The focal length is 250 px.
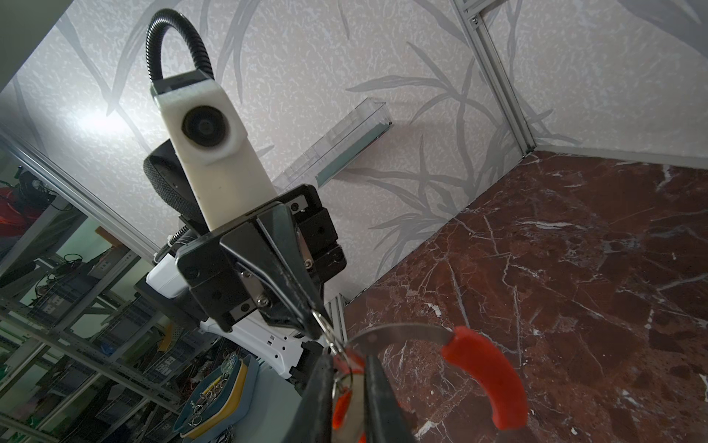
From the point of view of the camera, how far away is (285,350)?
0.483 metres

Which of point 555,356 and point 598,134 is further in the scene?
point 598,134

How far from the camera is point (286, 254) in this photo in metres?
0.130

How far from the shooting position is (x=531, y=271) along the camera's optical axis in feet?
1.535

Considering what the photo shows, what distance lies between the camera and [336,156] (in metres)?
0.603

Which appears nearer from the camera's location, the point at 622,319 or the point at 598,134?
the point at 622,319

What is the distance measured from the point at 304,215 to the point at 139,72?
0.679 m

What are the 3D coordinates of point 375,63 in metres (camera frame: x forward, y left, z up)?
(0.643, -0.080, 0.387)

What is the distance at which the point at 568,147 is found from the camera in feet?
2.090

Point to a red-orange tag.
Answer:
(339,406)

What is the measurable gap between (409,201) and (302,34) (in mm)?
510

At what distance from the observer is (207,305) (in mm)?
163

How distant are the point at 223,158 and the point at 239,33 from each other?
599 millimetres

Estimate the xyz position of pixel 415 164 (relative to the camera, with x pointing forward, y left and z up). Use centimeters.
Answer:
(74.5, -21.2, 16.6)

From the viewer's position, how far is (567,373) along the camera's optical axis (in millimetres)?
339

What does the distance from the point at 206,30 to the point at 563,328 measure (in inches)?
34.81

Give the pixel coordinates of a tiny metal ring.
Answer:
(319,318)

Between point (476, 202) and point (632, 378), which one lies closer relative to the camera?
point (632, 378)

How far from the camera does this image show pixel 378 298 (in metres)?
0.705
